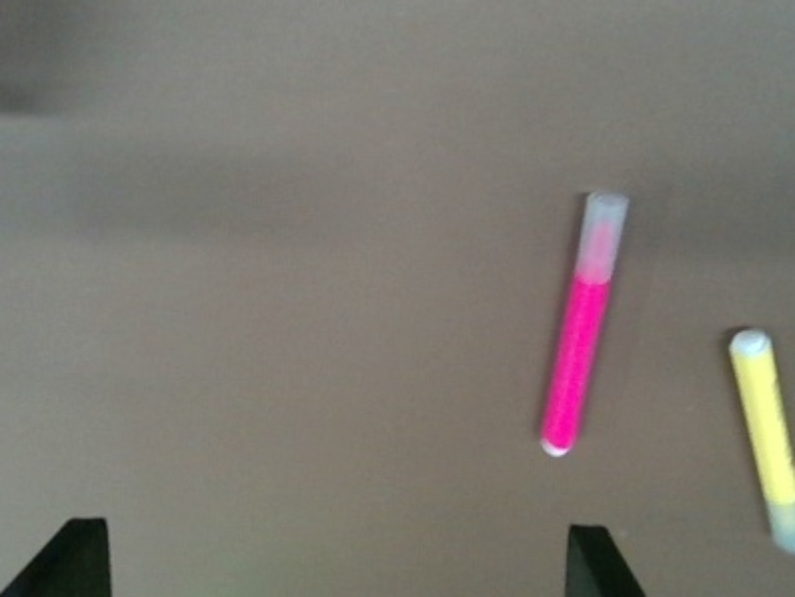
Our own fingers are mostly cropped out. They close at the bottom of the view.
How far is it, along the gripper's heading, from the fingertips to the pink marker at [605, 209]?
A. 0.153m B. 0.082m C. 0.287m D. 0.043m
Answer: A
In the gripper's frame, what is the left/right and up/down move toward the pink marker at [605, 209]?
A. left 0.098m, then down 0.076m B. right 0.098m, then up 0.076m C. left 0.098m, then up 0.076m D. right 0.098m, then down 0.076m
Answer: B
